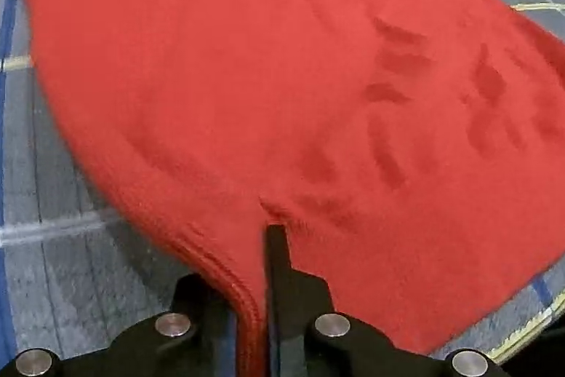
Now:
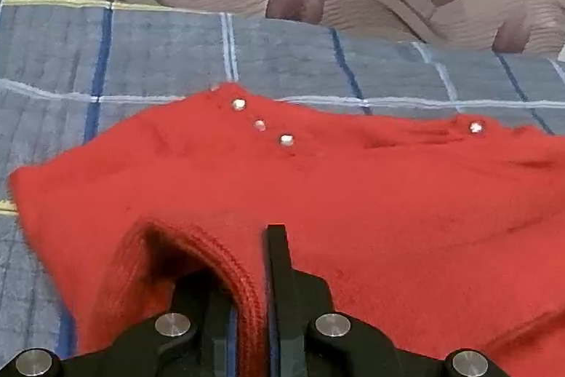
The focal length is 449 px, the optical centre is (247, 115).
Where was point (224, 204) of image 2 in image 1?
out of view
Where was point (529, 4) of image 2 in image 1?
out of view
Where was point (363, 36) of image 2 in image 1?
out of view
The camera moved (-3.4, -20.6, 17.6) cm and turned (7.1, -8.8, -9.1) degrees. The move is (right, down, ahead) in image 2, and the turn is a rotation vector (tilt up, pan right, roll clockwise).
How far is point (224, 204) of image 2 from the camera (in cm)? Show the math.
In image 1: out of view, so can't triangulate
Depth ~ 22.8 cm
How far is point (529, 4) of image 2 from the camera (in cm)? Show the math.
In image 1: out of view, so can't triangulate
Depth ~ 44.6 cm
